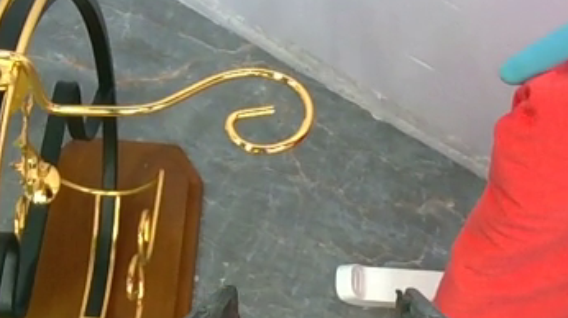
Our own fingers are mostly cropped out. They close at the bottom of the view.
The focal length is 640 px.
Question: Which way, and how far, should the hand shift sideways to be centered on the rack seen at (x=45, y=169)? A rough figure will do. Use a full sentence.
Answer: The sideways correction needed to align the end effector with the rack seen at (x=45, y=169) is 14cm left.

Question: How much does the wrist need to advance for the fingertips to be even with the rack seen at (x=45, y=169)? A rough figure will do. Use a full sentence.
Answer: The gripper's remaining advance to be level with the rack seen at (x=45, y=169) is 15cm.

